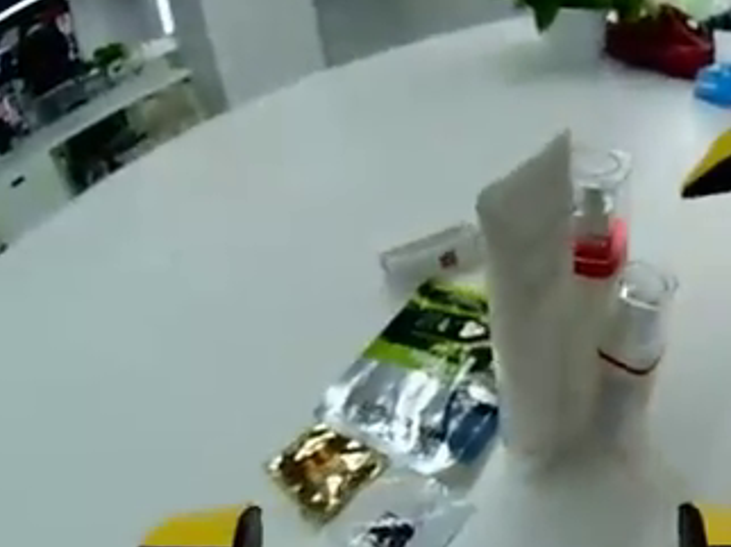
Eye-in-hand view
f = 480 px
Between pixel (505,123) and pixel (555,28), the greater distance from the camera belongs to pixel (555,28).
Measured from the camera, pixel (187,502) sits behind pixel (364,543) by 4.8cm.
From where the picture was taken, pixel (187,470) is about 30.9cm away.
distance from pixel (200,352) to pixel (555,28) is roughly 87.5cm
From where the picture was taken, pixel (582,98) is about 70.2cm away.
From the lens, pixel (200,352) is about 40.4cm away.
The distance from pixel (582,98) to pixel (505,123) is 17.3cm.
